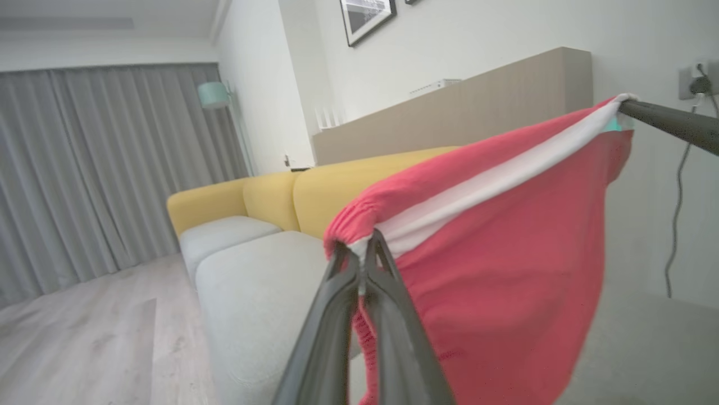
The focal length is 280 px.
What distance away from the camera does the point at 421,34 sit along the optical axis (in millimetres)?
1296

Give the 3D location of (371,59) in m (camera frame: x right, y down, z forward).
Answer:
(0.070, -0.910, 1.592)

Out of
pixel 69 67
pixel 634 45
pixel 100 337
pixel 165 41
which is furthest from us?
pixel 165 41

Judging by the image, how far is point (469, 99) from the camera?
0.940 meters

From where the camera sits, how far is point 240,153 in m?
3.392

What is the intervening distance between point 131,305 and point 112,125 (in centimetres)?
198.1

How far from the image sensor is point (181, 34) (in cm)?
282.3

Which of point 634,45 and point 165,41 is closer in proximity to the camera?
point 634,45

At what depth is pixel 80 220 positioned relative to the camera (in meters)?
2.555

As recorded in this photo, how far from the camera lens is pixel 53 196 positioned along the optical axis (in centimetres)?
243.0

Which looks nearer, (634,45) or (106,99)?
(634,45)

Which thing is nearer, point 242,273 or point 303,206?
point 242,273

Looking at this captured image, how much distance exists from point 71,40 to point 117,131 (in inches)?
34.36

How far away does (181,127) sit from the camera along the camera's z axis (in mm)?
3010

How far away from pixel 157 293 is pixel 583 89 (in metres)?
2.619

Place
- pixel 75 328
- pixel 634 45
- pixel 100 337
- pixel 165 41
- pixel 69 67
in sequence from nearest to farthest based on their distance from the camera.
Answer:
pixel 634 45
pixel 100 337
pixel 75 328
pixel 69 67
pixel 165 41

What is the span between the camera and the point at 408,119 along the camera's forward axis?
3.864 feet

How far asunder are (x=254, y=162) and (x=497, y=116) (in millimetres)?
2712

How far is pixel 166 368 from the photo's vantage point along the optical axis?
1122mm

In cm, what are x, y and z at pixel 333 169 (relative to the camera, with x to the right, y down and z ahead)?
(-12.4, -21.6, 130.6)

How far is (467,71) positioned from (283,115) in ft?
4.618

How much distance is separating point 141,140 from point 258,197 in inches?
69.21

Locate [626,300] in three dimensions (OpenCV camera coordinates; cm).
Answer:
(50.0, 16.0, 49.3)
